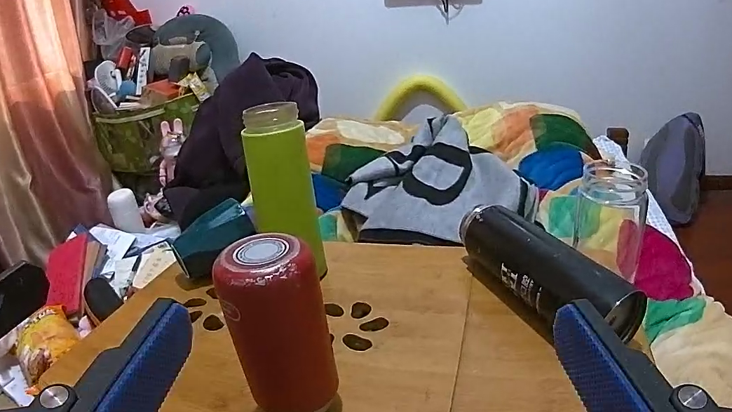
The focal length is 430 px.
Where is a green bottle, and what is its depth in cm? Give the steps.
Pixel: (275, 152)
Opposite edges: (252, 197), (312, 187)
Apparent size = sqrt((312 - 252)^2 + (197 - 187)^2) = 61 px
Real size ≈ 5.9 cm
Distance = focal length * real size / apparent size = 430 * 5.9 / 61 = 41.6 cm
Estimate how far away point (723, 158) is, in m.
1.605
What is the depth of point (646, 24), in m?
1.502
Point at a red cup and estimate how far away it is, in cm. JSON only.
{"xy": [267, 282], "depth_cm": 21.3}
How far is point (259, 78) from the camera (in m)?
1.132
